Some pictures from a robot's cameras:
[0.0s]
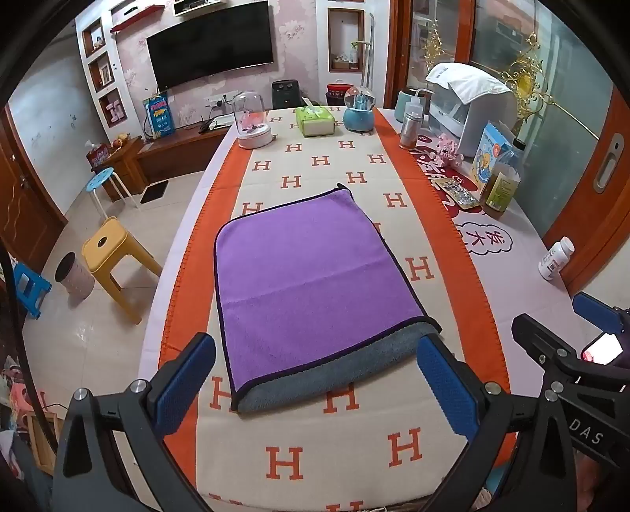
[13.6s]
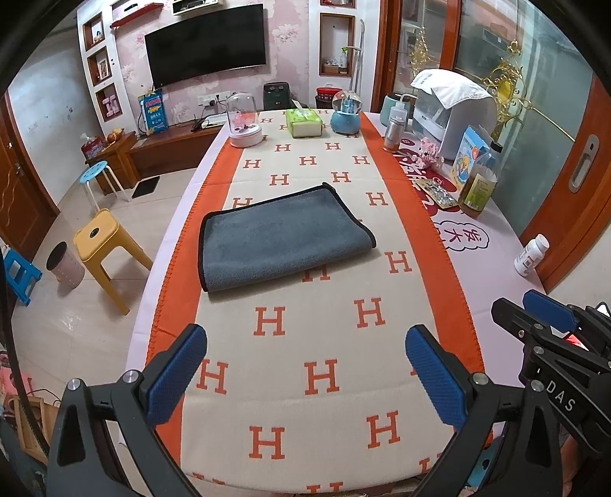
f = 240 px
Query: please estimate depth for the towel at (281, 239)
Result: Approximately 41.9 cm
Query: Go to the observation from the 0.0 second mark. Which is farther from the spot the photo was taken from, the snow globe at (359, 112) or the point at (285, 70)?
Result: The point at (285, 70)
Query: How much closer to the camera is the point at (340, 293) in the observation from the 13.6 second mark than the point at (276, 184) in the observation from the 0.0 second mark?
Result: 15.7 cm
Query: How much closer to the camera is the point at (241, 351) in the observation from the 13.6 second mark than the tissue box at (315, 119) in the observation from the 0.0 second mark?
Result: 31.8 cm
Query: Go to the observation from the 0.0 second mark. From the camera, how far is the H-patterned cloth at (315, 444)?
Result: Approximately 23.8 cm
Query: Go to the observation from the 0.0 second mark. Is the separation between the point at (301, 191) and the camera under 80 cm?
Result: Yes
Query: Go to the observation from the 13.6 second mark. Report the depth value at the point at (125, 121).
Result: Approximately 170.1 cm
